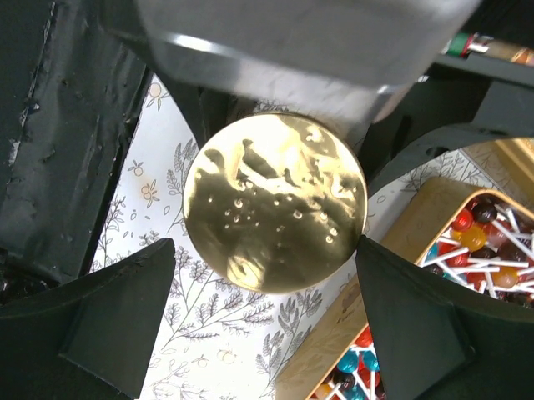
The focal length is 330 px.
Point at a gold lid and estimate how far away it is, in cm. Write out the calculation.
Position in the image: (275, 193)
Endpoints: (183, 203), (366, 203)
Size in pixels = 366 - 183 = 183 px
Actual size: about 7.9 cm
Depth = focal length * actual size / size in pixels = 330 * 7.9 / 183 = 14.2 cm
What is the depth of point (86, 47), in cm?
19.8
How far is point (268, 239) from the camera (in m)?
0.144
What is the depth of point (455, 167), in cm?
20.1
